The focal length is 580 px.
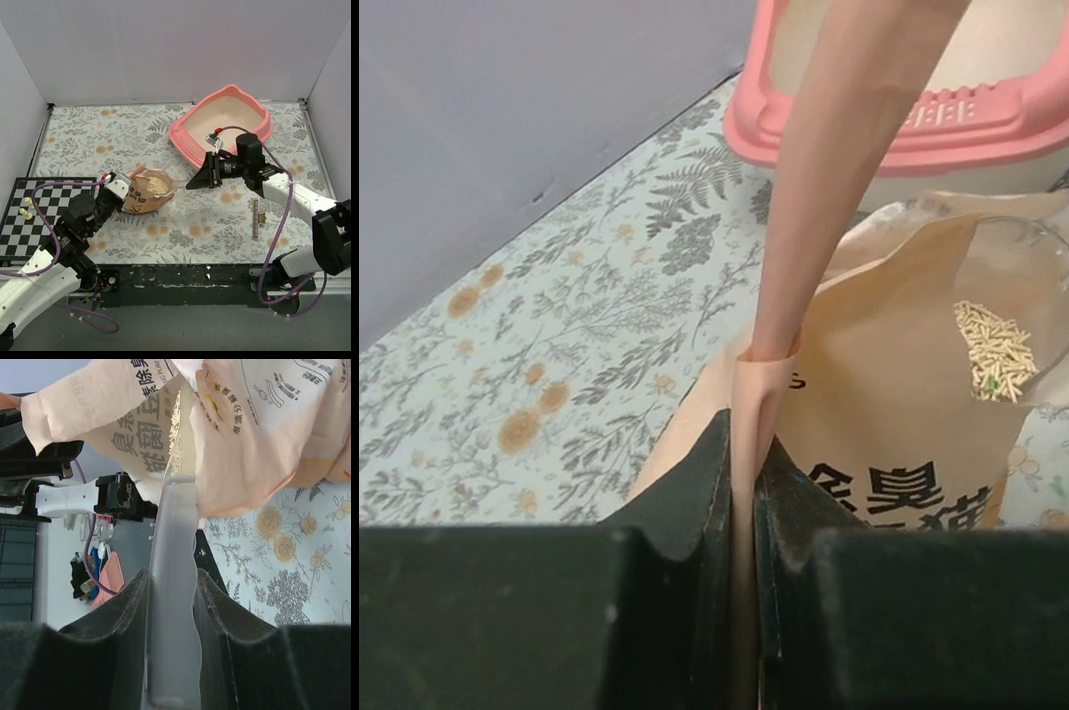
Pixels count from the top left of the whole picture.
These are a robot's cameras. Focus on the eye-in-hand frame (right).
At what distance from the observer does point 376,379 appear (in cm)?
61.8

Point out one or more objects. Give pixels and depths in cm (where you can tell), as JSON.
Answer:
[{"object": "peach bag", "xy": [880, 421], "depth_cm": 14.1}, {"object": "clear scoop", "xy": [1016, 296]}]

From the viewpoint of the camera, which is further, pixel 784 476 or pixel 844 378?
pixel 844 378

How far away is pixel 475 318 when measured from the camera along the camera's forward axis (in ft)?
1.98

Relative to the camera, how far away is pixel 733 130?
0.46 metres

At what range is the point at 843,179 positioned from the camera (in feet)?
0.28

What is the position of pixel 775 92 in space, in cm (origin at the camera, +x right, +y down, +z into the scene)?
(4.8, -20.3, 44.6)

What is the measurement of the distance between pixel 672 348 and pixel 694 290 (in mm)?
58

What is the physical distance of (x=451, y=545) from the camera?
1.33 inches

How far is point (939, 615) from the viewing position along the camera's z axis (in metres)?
0.03

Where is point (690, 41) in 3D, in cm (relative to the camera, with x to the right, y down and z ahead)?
(-2.5, -34.7, 64.1)

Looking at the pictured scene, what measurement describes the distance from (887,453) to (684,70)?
62.5 cm

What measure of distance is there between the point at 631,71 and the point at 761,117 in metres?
0.28

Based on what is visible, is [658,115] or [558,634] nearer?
[558,634]

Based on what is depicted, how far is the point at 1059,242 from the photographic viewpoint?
0.17 meters

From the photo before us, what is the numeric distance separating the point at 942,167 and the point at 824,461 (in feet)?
0.95

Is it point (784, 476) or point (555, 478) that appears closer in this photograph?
point (784, 476)

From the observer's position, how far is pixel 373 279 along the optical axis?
64.0 cm
